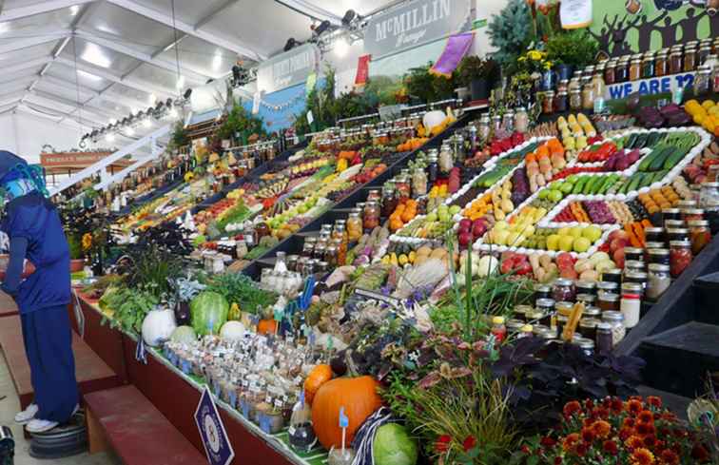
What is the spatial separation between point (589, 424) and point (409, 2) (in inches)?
314

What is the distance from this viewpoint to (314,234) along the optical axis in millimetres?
5332

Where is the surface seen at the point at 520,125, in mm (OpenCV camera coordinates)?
(1484, -981, 5379)

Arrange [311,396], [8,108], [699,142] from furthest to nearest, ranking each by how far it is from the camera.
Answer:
1. [8,108]
2. [699,142]
3. [311,396]

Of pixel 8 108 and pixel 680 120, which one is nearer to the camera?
pixel 680 120

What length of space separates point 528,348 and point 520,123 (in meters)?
4.13

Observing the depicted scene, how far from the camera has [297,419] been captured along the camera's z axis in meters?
2.11

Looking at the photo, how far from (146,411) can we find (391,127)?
479 cm

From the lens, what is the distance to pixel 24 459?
12.2 feet

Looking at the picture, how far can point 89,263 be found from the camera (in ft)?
22.0

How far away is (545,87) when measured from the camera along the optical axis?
218 inches

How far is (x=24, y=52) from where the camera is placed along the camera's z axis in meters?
16.9

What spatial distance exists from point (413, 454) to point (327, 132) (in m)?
7.12

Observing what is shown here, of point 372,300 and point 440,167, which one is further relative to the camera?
point 440,167

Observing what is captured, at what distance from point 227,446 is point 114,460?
5.49 feet

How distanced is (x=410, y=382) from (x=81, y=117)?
31076 mm

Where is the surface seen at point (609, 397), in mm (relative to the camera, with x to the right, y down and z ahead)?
(577, 382, 1350)

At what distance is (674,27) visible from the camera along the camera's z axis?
511 cm

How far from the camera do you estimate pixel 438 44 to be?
25.5 feet

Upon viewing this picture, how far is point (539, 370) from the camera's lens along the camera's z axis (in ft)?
5.08

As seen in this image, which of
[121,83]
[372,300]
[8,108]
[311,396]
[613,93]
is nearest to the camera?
[311,396]

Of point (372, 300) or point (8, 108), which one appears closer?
point (372, 300)

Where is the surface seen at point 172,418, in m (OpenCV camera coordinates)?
(-1.01, 1.01, 3.15)
